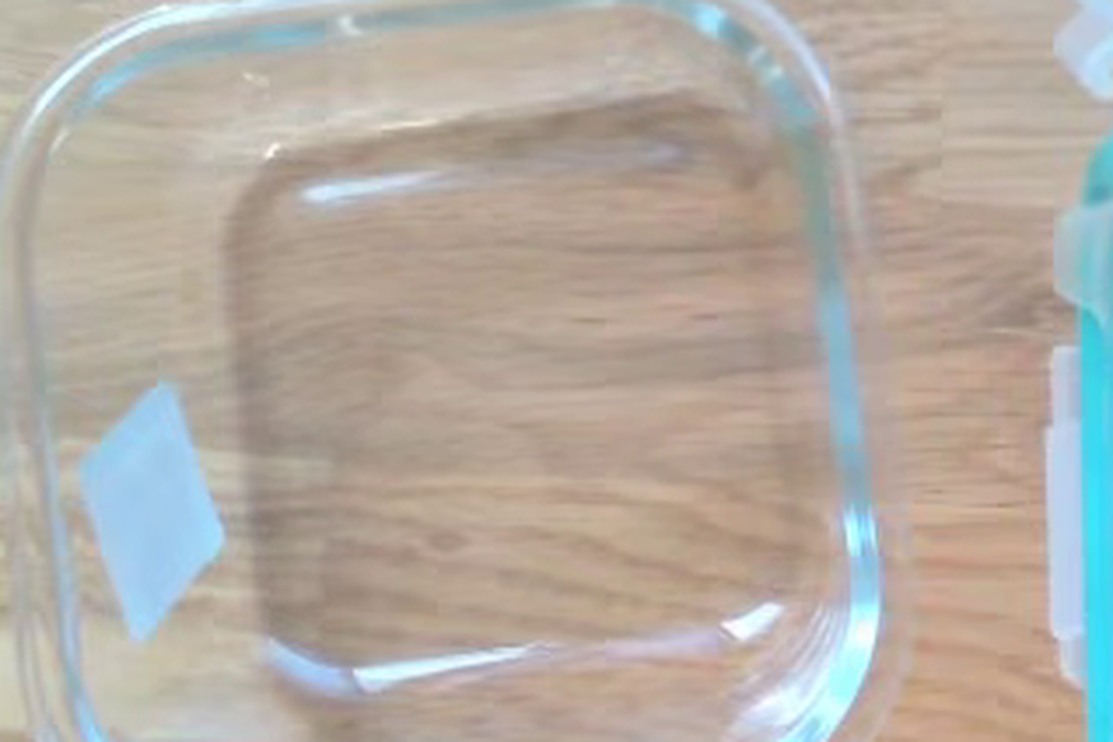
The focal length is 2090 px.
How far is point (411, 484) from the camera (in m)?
0.358
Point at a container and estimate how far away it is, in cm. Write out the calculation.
Location: (453, 498)
Edge pixels: (8, 476), (873, 370)
Size in the image = √((873 − 8)² + (476 − 370)²) = 871 px
Physical size ≈ 15.0 cm
Distance from the camera = focal length × physical size / size in the image = 2090 × 15.0 / 871 = 36.0 cm
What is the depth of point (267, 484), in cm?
35.9
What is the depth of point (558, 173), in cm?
36.1
